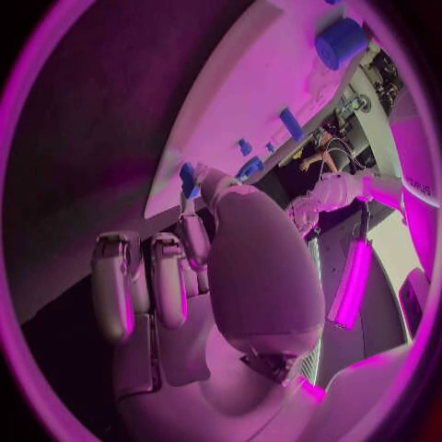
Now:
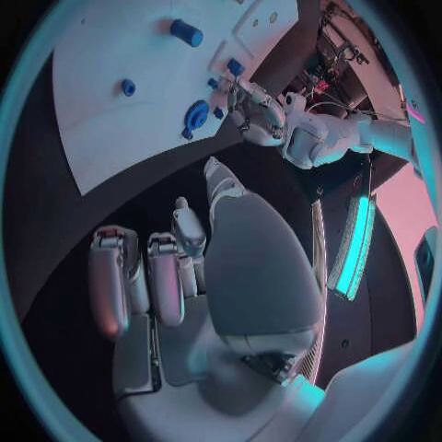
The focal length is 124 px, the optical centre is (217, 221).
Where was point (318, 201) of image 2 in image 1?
[314, 239]
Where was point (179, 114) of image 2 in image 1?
[240, 166]
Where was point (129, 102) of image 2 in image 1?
[227, 154]
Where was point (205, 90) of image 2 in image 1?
[261, 150]
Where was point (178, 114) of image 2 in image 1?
[239, 166]
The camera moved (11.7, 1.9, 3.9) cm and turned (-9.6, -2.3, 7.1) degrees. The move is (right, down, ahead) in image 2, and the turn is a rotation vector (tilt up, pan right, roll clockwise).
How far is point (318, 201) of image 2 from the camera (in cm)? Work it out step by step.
Same point in image 1: (314, 239)
Lens distortion: too large to triangulate
Estimated depth ≈ 203.5 cm
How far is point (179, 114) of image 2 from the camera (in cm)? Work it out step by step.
Same point in image 1: (240, 166)
Lens distortion: too large to triangulate
Estimated depth ≈ 19.7 cm
